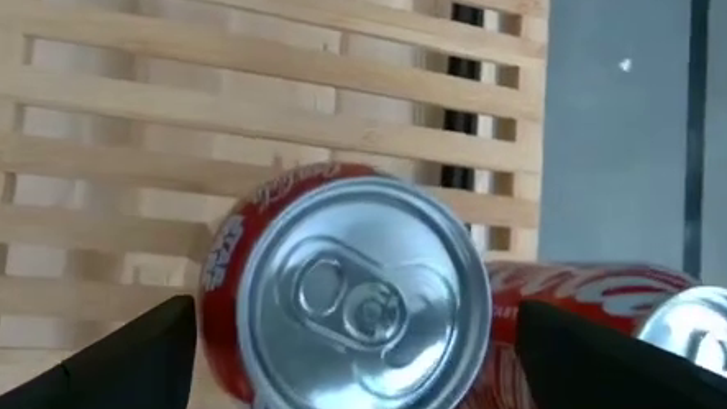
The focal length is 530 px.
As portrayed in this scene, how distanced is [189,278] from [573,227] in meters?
1.468

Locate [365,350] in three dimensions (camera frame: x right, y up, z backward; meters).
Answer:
(0.000, -0.030, -0.110)

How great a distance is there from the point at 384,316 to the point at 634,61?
1801mm

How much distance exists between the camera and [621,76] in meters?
1.638

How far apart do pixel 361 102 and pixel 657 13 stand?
179.5cm

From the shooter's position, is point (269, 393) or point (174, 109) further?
point (174, 109)

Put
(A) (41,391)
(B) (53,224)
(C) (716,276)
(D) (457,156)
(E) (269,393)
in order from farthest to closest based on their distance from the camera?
(C) (716,276) > (D) (457,156) > (B) (53,224) > (E) (269,393) > (A) (41,391)

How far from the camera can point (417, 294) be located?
0.372 ft

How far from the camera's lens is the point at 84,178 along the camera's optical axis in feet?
0.668

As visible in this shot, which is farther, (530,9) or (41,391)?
(530,9)

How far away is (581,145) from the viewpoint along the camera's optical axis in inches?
61.60

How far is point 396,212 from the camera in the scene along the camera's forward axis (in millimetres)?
116

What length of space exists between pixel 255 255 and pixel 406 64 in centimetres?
17.2

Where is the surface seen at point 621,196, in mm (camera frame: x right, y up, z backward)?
(740, 21, -1601)

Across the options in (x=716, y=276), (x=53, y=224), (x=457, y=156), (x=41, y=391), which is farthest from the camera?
(x=716, y=276)

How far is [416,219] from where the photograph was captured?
0.116m

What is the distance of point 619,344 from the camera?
0.084 m

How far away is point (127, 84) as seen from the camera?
209 mm

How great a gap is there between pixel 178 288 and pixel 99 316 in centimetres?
3.2

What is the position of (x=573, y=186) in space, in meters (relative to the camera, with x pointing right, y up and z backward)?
(0.583, 0.048, -1.543)

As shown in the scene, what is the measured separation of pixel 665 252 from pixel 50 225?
177.1cm

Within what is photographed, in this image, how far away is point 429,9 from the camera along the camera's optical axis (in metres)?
0.261

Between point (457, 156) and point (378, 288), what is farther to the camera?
point (457, 156)
